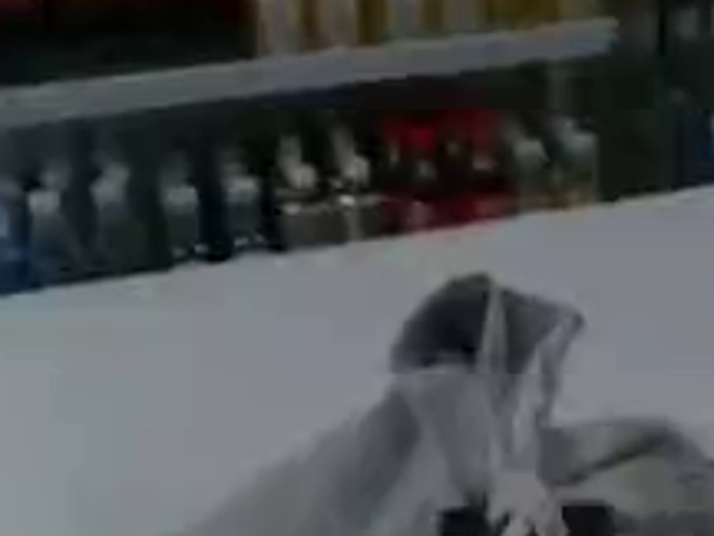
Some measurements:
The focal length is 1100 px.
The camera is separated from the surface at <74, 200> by 1.3 meters.
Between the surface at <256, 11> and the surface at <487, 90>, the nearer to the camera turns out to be the surface at <256, 11>.
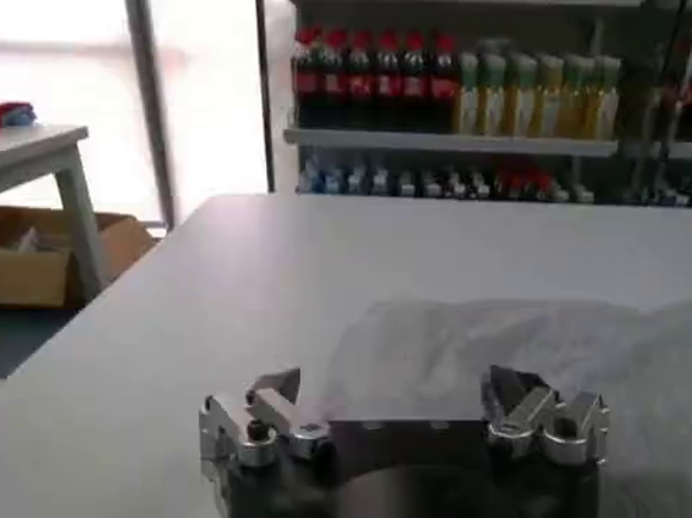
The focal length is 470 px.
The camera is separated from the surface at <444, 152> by 1.5 meters.
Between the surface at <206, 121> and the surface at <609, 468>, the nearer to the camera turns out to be the surface at <609, 468>.
